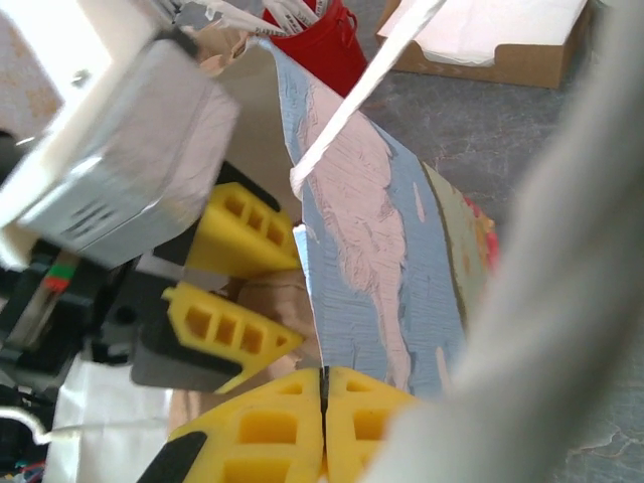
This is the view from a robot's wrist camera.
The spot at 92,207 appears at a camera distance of 8.0 cm.
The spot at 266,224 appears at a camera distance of 17.5 cm.
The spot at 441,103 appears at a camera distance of 45.6 cm.
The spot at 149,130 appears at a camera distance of 7.8 cm.
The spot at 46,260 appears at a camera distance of 11.7 cm.
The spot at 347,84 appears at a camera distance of 50.4 cm.
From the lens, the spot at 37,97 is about 67.9 cm away.
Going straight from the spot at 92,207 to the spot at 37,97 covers 78.9 cm.
